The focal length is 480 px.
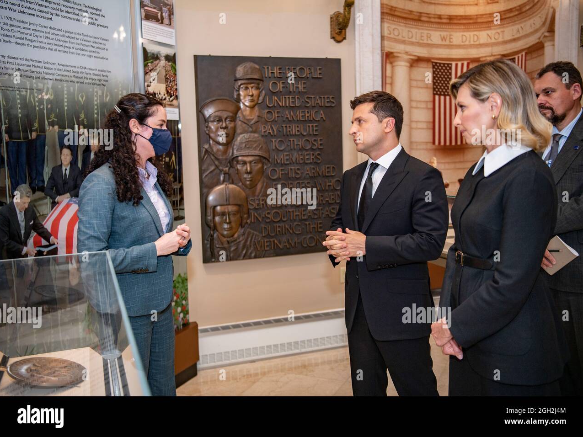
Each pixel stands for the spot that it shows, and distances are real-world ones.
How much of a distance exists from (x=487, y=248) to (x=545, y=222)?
215 millimetres

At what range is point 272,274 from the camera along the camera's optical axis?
16.0ft

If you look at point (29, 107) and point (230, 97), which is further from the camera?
point (230, 97)

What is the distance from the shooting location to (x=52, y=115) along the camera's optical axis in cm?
306

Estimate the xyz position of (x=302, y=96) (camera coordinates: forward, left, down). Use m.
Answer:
(4.77, -0.10, -1.20)

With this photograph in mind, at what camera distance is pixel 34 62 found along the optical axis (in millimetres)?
2928

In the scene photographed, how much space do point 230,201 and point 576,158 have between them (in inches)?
113

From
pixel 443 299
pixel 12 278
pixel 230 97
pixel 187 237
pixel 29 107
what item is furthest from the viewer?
pixel 230 97

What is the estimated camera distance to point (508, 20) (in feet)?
17.7

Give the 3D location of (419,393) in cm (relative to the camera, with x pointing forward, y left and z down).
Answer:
(239, -64, 87)

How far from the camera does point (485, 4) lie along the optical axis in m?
5.44

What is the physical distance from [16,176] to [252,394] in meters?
2.34

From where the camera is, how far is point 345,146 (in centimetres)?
500

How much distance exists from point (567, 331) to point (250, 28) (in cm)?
363

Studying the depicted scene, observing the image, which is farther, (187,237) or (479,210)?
(187,237)

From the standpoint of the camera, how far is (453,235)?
4.89m

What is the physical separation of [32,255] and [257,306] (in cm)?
237

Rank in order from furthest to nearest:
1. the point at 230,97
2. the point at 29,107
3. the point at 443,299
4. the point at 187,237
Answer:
1. the point at 230,97
2. the point at 29,107
3. the point at 187,237
4. the point at 443,299

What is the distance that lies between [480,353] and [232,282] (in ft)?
10.6

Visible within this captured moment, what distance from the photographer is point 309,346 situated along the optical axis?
15.3ft

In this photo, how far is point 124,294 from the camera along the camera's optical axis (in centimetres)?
226

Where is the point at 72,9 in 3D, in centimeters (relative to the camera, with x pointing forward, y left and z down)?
(314, 142, -136)

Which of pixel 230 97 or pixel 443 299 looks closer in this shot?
pixel 443 299
